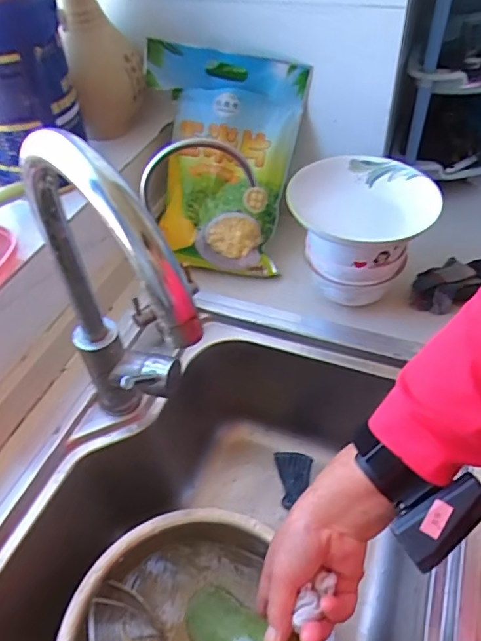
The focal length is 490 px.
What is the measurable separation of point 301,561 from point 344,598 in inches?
2.14

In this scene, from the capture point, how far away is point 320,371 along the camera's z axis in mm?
623

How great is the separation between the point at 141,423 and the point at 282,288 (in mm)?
265

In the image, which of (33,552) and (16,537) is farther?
(33,552)

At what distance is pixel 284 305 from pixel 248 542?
0.298 metres

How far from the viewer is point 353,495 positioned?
1.177ft

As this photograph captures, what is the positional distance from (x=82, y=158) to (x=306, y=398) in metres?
0.471

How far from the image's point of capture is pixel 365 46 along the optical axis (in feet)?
1.915

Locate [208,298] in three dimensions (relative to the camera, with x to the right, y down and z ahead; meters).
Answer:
(-0.043, -0.029, 0.660)

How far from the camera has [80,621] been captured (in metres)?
0.514

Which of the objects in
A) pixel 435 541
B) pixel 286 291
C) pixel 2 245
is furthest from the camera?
pixel 286 291

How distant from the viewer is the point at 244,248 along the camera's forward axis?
26.43 inches

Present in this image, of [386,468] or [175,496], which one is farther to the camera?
[175,496]

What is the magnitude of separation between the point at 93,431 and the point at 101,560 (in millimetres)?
145

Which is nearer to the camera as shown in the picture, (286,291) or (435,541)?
(435,541)

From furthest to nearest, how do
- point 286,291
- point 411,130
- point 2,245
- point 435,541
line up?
1. point 411,130
2. point 286,291
3. point 2,245
4. point 435,541

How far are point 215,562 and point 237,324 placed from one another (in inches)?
11.44

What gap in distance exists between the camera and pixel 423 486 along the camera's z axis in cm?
34.4

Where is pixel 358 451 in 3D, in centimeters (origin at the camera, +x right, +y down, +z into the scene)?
(8.7, 9.8, 36.6)

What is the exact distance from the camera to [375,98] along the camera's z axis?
2.145 feet

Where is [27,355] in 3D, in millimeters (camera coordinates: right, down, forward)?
(-248, 41, 572)

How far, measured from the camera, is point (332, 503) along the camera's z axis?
1.190ft

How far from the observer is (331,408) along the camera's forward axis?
66.1 cm
